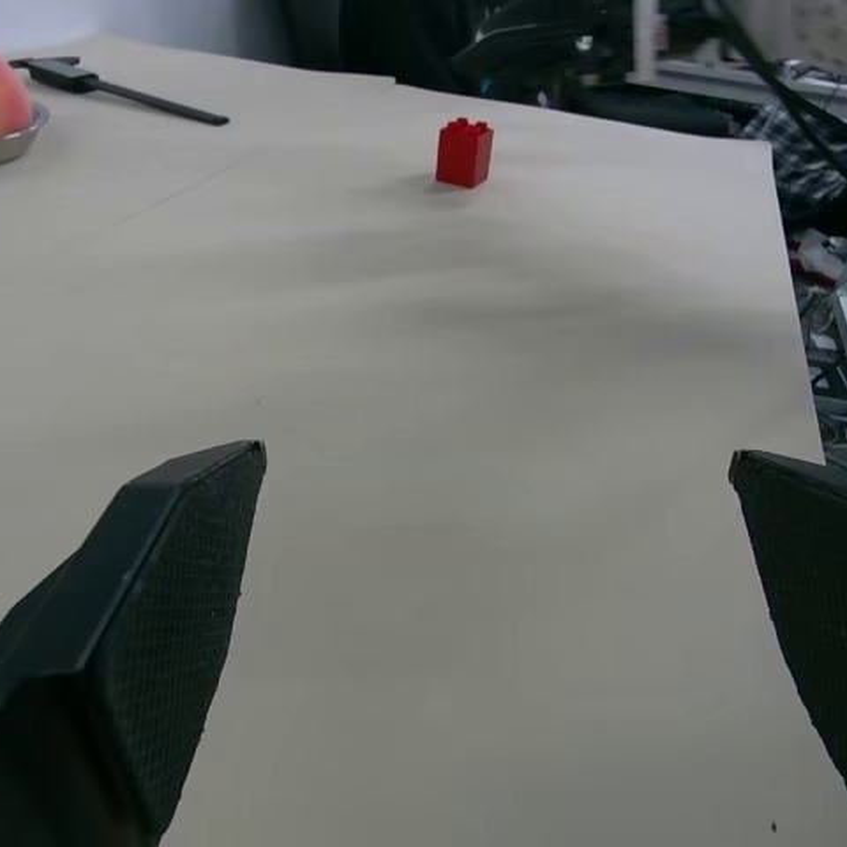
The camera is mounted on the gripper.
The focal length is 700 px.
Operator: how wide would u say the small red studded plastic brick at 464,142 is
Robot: Around 3.6 cm across.
